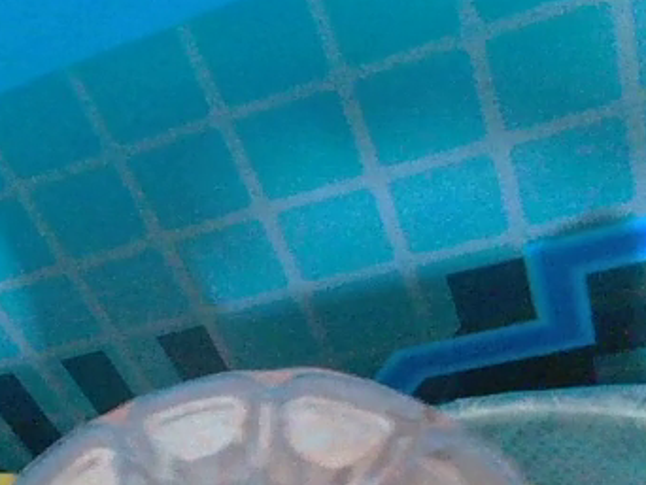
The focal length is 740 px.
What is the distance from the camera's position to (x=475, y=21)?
206 mm

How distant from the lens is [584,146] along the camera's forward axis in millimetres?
228

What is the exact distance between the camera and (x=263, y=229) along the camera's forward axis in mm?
245

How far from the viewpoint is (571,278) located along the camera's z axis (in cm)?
25.6

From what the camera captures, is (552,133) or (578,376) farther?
(578,376)

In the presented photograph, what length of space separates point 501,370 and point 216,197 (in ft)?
0.411

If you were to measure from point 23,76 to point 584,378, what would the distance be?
0.222 m

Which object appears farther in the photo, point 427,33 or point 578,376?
point 578,376

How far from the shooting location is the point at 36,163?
23.0 cm

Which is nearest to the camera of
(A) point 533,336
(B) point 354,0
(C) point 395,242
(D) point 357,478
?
(D) point 357,478

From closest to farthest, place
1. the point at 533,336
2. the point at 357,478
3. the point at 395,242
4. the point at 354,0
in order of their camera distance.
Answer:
1. the point at 357,478
2. the point at 354,0
3. the point at 395,242
4. the point at 533,336

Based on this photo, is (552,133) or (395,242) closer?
(552,133)

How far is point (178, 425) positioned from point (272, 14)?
154 millimetres

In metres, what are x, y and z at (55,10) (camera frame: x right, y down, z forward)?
(-0.076, -0.066, 0.202)

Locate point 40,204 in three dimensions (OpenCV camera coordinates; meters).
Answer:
(-0.095, -0.013, 0.239)

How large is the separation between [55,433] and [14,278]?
3.37 inches

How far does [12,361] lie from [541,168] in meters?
0.208

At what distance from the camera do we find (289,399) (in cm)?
7.6

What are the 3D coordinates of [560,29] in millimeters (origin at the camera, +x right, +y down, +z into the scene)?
(63, -57, 207)

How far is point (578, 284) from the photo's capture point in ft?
0.843

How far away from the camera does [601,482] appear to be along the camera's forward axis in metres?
0.211

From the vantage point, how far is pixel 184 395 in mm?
76

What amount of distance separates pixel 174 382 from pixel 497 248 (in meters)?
0.133
